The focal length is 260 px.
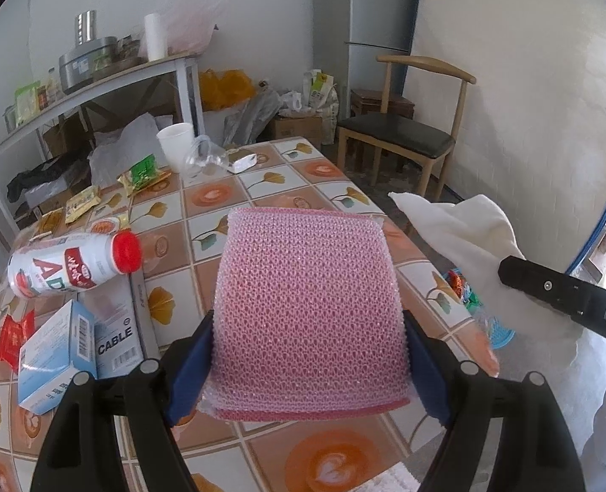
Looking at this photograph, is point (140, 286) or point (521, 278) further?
point (140, 286)

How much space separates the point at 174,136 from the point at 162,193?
105 millimetres

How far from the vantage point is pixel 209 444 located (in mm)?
140

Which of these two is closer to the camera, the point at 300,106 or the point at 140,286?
the point at 140,286

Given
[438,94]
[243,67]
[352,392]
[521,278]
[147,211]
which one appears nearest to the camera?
[352,392]

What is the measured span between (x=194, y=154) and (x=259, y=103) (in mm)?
1030

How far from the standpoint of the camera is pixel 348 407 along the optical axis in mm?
83

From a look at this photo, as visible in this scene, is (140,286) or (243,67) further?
(243,67)

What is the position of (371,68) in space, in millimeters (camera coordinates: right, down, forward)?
(450, -1185, 1408)

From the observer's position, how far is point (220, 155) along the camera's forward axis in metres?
0.399

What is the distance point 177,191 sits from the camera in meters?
0.406

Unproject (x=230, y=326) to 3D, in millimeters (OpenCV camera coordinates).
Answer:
(-28, 31, 94)

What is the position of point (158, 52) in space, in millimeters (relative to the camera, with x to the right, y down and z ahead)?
(-457, -612, 558)

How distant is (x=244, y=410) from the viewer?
0.082m

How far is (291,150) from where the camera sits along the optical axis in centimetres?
51.4

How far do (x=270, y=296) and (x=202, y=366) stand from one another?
39 mm

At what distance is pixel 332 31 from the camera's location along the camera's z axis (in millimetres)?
1349

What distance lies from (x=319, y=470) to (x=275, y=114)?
154.8 centimetres

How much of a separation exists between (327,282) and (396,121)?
1.061 meters

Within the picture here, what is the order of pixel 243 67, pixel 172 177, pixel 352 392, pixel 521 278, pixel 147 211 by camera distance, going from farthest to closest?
pixel 243 67
pixel 172 177
pixel 147 211
pixel 521 278
pixel 352 392

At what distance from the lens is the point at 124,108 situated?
52.46 inches

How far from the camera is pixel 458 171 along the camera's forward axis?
4.013 ft

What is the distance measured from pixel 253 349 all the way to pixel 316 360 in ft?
0.079
